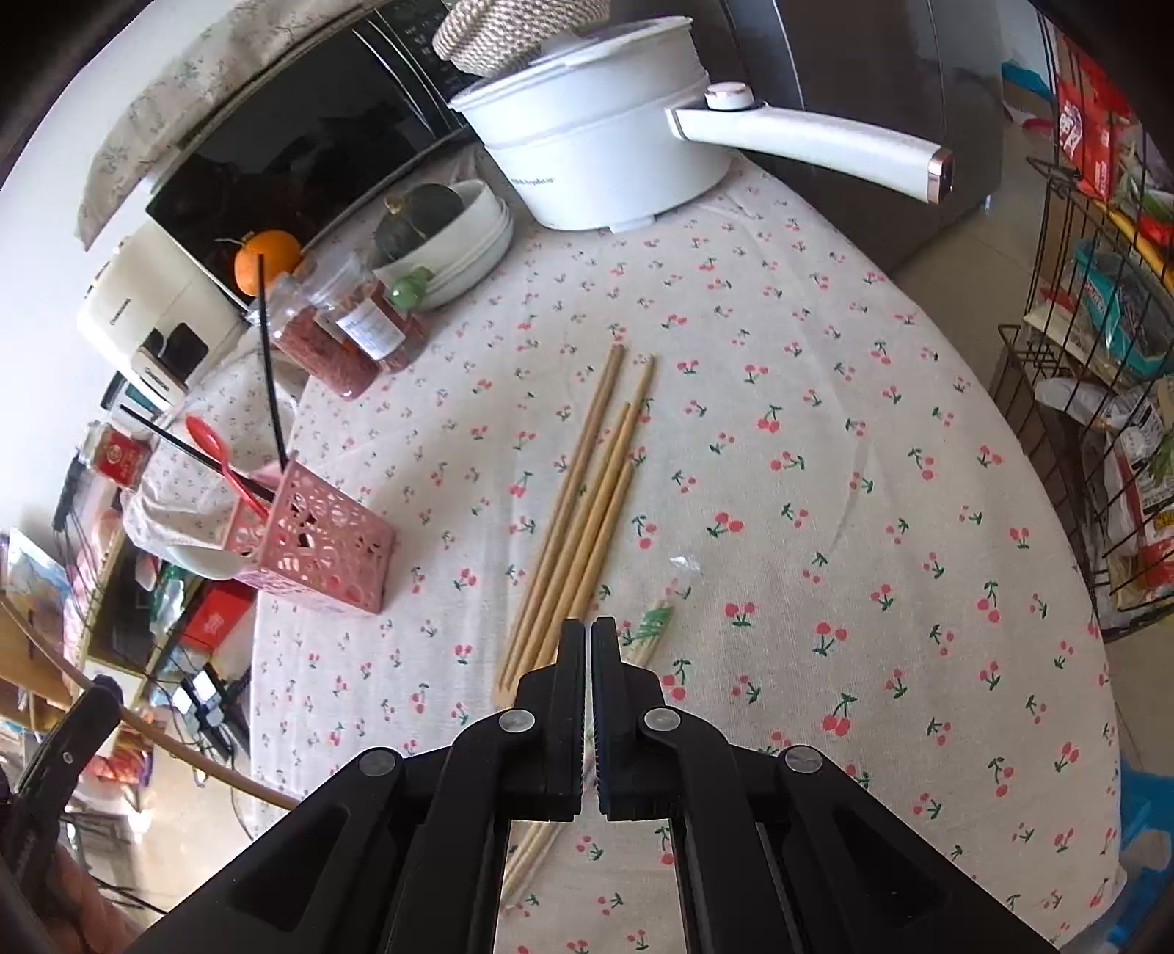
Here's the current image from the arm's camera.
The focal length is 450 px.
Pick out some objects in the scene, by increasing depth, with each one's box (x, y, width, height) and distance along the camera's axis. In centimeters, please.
wooden chopstick: [500, 600, 168, 303], 17.6 cm
red plastic spoon: [185, 415, 84, 105], 21.5 cm
wooden chopstick: [531, 359, 124, 308], 21.9 cm
wooden chopstick: [503, 404, 127, 295], 22.1 cm
pink plastic basket: [223, 459, 172, 154], 23.6 cm
wooden chopstick: [497, 345, 128, 349], 24.4 cm
glass jar: [295, 250, 131, 122], 29.6 cm
glass jar: [266, 274, 113, 127], 31.8 cm
orange pumpkin: [234, 230, 68, 67], 33.5 cm
dark green pumpkin: [375, 183, 89, 80], 34.0 cm
white bowl: [374, 179, 127, 106], 34.7 cm
white bowl: [417, 203, 97, 108], 37.4 cm

